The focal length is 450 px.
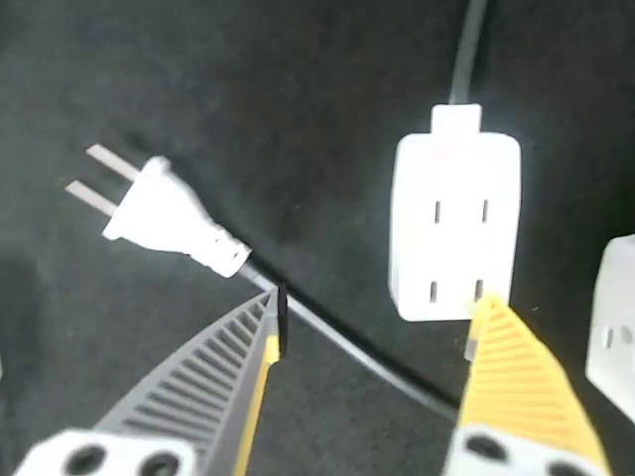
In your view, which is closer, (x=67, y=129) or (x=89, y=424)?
(x=67, y=129)

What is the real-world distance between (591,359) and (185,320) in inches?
5.03

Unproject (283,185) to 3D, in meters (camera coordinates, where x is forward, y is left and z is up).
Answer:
(0.130, 0.007, 0.014)

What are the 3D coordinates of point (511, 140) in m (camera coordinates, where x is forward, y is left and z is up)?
(0.108, -0.049, 0.022)

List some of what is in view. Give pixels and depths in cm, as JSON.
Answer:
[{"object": "loose plug", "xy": [159, 215], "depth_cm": 12.6}]

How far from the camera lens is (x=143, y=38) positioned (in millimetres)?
120

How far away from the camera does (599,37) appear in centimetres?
11.4

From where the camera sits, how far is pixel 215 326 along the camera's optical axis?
0.350 ft

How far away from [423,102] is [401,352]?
0.077 metres

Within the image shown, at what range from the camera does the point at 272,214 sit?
0.133 metres

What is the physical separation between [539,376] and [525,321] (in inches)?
2.11

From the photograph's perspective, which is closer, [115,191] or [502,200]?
[502,200]

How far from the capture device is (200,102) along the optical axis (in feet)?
0.408

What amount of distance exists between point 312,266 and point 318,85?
52 mm

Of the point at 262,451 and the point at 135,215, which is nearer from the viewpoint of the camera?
the point at 135,215

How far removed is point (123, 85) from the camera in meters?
0.124

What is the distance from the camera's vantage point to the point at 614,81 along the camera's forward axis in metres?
0.117

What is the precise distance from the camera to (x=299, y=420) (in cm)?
15.6
